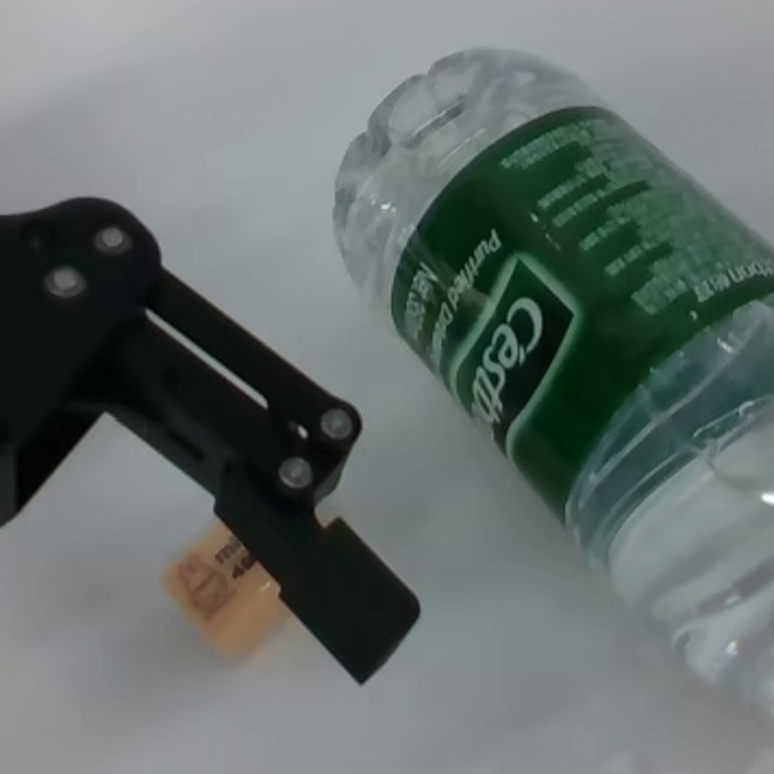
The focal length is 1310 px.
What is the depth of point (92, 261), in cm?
16.0
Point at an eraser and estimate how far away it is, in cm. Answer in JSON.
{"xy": [231, 594], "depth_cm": 25.3}
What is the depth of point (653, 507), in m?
0.200
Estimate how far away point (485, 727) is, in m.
0.241
